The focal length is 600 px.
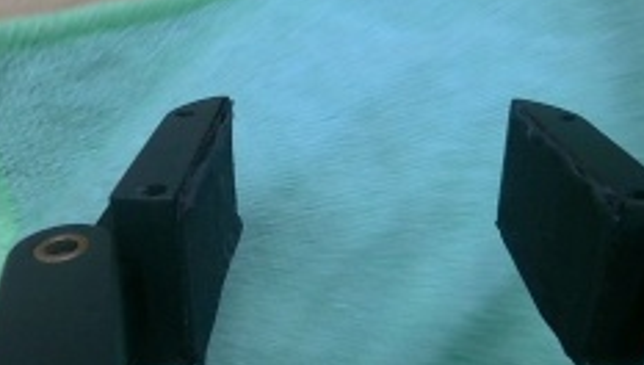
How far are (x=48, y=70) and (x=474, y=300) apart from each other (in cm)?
10.7

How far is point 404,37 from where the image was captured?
0.16m

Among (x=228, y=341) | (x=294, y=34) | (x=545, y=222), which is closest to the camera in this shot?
(x=545, y=222)

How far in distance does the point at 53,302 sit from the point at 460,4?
141mm

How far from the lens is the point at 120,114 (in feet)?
0.44

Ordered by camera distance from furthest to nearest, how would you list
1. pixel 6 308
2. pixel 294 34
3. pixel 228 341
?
pixel 294 34 → pixel 228 341 → pixel 6 308

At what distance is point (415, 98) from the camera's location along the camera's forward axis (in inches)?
6.08

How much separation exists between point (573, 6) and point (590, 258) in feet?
0.39

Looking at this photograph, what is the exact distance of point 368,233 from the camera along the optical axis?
0.13 metres

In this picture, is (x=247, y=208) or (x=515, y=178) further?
(x=247, y=208)

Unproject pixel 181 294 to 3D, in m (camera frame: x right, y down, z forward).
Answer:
(-0.018, 0.014, 0.076)

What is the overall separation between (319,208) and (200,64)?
0.05 meters

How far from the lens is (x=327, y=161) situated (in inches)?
5.35

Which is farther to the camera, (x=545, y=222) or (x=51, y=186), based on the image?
(x=51, y=186)

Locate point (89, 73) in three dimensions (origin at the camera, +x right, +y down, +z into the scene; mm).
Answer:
(-53, -25, 137)

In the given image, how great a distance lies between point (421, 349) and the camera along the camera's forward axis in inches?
4.73

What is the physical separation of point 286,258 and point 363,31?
0.235ft

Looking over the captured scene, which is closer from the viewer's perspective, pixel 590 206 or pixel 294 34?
pixel 590 206

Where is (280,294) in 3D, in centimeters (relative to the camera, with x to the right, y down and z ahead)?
(-0.8, 2.2, 11.7)

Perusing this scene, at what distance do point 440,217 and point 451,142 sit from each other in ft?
0.07

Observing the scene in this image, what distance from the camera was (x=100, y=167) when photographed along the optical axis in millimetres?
128

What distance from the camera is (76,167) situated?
5.01 inches

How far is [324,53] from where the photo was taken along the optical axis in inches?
6.18
